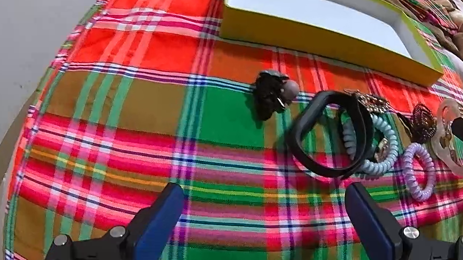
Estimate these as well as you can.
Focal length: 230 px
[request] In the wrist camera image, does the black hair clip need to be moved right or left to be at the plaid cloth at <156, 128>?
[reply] left
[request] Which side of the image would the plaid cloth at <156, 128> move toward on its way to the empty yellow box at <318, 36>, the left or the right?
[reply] right
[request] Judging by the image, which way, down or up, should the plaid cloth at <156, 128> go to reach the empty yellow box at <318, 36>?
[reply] up
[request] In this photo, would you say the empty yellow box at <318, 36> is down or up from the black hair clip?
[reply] up
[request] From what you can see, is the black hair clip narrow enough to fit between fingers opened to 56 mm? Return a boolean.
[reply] true
